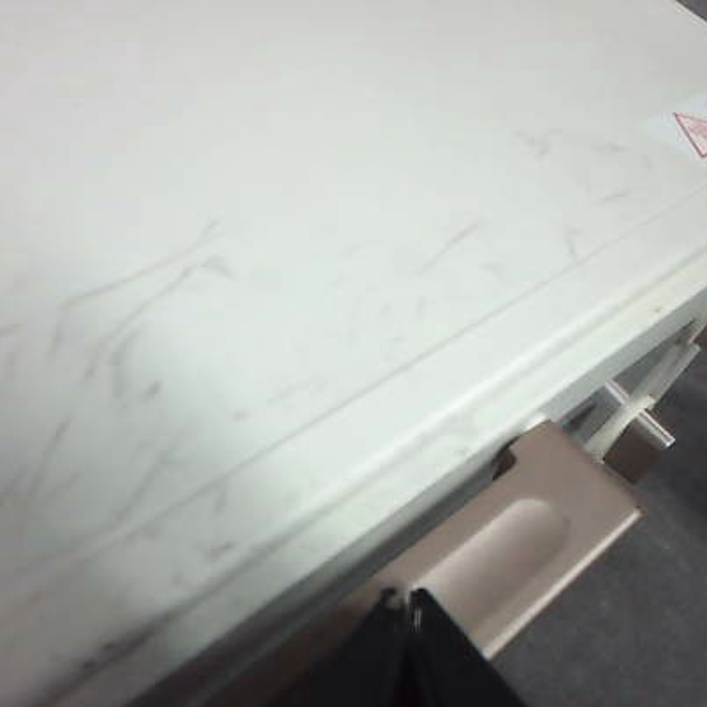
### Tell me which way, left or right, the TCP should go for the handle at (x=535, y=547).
right

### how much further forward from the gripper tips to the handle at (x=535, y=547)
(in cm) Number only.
1.9

